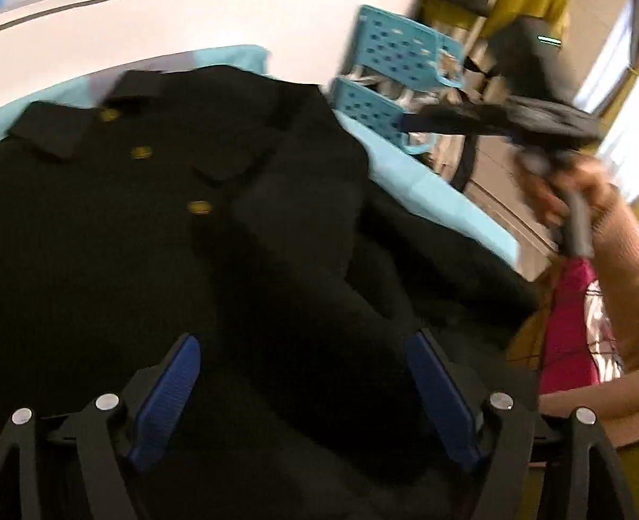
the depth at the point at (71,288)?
Around 158 mm.
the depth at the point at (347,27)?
Around 660 mm.
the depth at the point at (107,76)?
Around 288 mm.
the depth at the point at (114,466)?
Around 46 mm.
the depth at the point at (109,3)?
Around 225 mm.
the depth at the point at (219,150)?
Around 276 mm.
